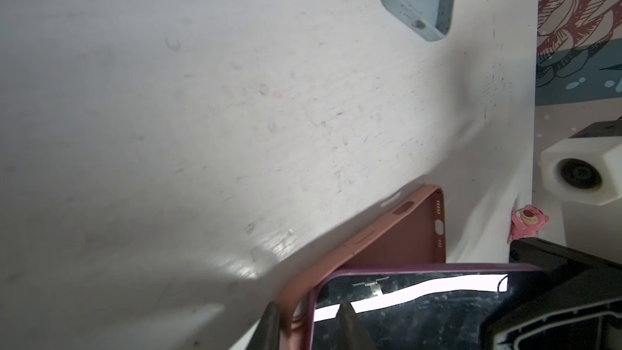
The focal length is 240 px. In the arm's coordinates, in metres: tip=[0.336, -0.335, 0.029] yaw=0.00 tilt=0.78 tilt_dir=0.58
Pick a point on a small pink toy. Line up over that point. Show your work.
Small pink toy: at (527, 219)
Where the gripper would land: (300, 309)
Gap right in the picture ~ 0.418 m
Gap up in the picture ~ -0.027 m (measured parallel to the ground, though from here the point appears above the landing spot)
Picture right, in the arm's axes = (cos(yaw), sin(yaw)) = (cos(0.00), sin(0.00)) = (1.000, 0.000)
Picture up, in the arm's axes = (-sin(yaw), cos(yaw)) = (0.000, 1.000)
Move = gap right * picture right + gap up * picture up = 0.418 * (1.000, 0.000) + (-0.027) * (0.000, 1.000) = (0.418, -0.027) m
Target = tip + move = (0.336, -0.335) + (0.418, -0.027) = (0.754, -0.362) m
Length of the move = sqrt(0.418**2 + (-0.027)**2) = 0.419 m
Lined up before moving (within 0.02 m)? 0.419 >= 0.02, so no
